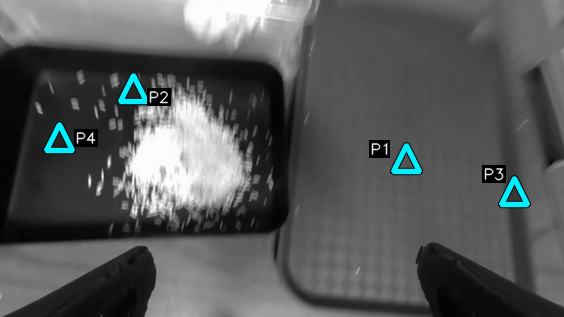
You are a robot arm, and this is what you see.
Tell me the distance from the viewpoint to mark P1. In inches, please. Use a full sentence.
The distance between the camera and mark P1 comes out to 13.8 in.

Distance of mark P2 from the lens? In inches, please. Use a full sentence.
Mark P2 appears at a camera distance of 12.3 in.

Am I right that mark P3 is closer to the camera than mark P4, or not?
no

